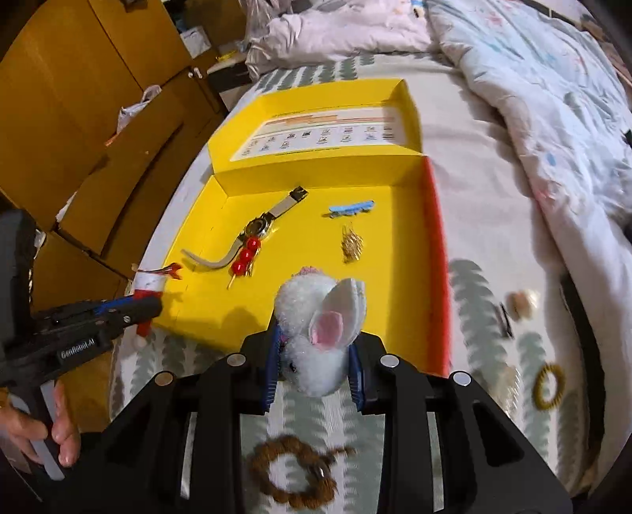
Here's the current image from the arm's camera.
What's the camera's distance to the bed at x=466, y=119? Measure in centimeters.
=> 34.2
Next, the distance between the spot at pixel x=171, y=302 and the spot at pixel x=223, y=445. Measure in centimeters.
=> 30.2
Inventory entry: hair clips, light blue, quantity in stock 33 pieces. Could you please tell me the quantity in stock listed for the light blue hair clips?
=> The quantity listed is 33 pieces.
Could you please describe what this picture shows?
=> A black gripper holds a fluffy white toy with a pink-lined ear at a yellow box of small accessories on a bed, with another hand-held gripper at the left.
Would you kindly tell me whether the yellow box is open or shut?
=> Open
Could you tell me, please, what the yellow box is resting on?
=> A bed
